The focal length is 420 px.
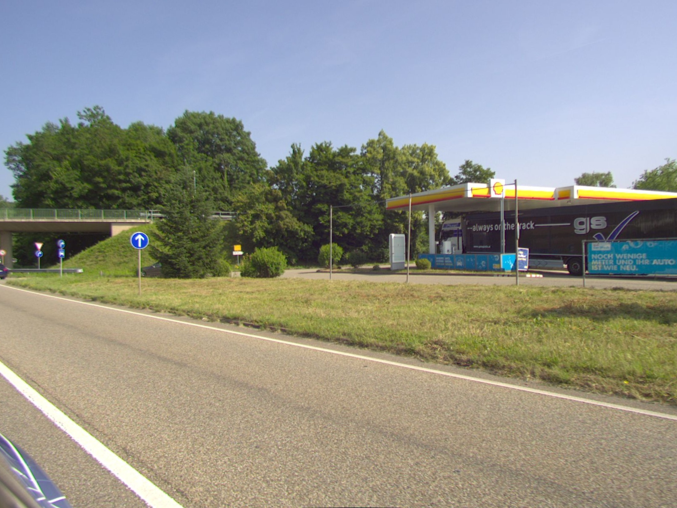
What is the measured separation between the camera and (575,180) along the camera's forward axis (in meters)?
77.6

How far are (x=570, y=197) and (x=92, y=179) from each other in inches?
2288

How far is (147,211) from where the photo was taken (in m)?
61.2

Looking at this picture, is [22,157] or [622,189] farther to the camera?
[22,157]

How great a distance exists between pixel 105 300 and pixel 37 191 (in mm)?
64298

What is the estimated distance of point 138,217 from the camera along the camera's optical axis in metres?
60.1

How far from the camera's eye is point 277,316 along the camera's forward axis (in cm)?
985

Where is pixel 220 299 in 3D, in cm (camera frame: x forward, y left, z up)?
(1380, 378, -143)

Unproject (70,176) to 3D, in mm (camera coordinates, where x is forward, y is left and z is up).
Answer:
(56930, 35052, 9869)

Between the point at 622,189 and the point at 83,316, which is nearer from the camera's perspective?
the point at 83,316

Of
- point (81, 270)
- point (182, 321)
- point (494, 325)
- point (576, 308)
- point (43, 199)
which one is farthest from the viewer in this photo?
point (43, 199)

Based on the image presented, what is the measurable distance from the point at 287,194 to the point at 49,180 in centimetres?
4714

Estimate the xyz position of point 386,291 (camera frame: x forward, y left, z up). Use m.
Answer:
(15.05, -1.71, -1.31)

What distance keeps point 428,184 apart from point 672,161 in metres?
46.5

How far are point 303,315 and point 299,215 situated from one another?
38206mm

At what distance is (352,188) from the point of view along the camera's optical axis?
155ft

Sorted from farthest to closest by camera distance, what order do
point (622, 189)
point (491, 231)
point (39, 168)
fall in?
point (39, 168)
point (622, 189)
point (491, 231)

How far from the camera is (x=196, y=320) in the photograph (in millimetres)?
10996

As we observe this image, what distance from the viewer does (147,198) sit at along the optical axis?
60.2 m

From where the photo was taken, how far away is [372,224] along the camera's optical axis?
154 feet

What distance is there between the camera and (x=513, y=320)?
741cm

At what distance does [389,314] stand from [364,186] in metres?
46.4

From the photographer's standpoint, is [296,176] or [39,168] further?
[39,168]
